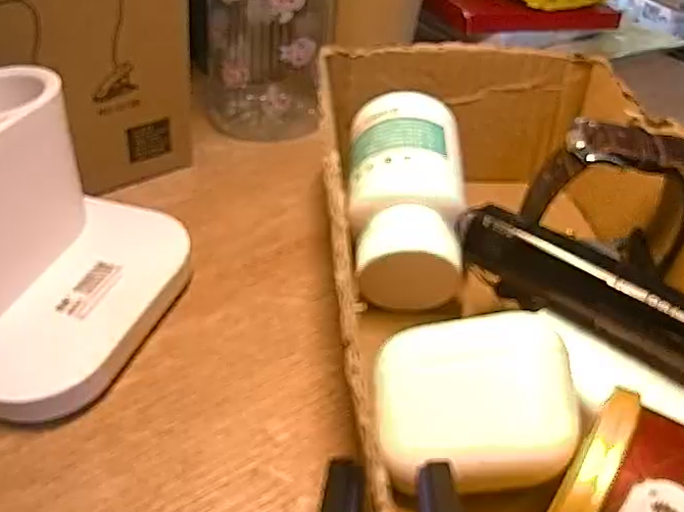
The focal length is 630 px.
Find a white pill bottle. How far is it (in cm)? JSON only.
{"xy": [402, 168], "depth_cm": 20.2}
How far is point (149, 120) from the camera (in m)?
0.255
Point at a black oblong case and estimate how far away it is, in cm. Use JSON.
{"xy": [601, 290], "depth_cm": 16.7}
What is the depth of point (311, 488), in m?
0.165
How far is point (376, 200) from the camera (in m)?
0.201
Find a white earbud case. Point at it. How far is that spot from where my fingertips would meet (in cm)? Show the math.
Where the fingertips would meet: at (380, 489), depth ≈ 13.1 cm
White earbud case: at (473, 397), depth ≈ 15.1 cm
Forward = object depth - fingertip depth = 15.1 - 13.1 = 2.0 cm
Right of the fingertips ≈ 2.2 cm
Down from the fingertips ≈ -1.7 cm
Distance = √(forward² + right² + down²) = √(2.0² + 2.2² + (-1.7)²) = 3.4 cm
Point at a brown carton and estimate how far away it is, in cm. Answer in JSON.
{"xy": [30, 2], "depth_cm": 18.7}
